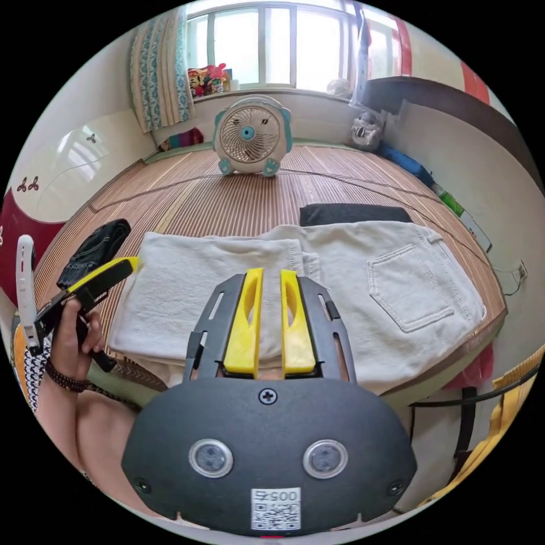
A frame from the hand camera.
> Estimate the depth separation of point (213, 185) relative to point (223, 364).
A) 0.684 metres
B) 1.104 metres
C) 0.424 metres
D) 1.781 metres
C)
> Estimate the depth separation of point (199, 182) relative to point (141, 218).
A) 0.112 metres
B) 0.192 metres
A)
> Estimate the depth separation of point (162, 180) relative to point (356, 331).
A) 0.742 metres
B) 0.411 metres
B)
